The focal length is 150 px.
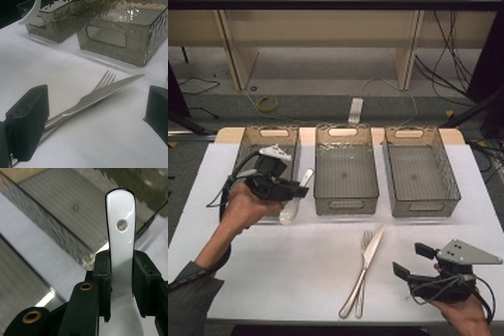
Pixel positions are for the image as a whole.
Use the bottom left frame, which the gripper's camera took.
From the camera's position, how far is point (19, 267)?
240mm

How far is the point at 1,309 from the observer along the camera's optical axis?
214 millimetres

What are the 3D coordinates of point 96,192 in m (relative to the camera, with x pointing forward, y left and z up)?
(0.315, -0.028, 0.124)

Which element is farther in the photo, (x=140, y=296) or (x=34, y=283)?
(x=34, y=283)

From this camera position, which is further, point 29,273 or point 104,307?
point 29,273

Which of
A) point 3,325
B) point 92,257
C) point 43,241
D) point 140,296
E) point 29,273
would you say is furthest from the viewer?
point 43,241

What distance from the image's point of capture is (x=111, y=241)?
8.1 centimetres

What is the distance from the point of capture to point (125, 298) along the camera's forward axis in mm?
89

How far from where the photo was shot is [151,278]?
65 millimetres

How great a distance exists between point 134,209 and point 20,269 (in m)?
0.206

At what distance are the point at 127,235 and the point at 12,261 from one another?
0.210 m

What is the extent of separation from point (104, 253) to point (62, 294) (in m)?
0.153

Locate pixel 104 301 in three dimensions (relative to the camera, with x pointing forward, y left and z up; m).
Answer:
(0.072, -0.010, -0.024)

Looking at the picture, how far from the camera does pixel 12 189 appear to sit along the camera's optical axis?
24.2cm

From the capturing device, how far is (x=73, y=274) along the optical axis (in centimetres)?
23.9

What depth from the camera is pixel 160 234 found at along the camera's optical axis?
0.276m
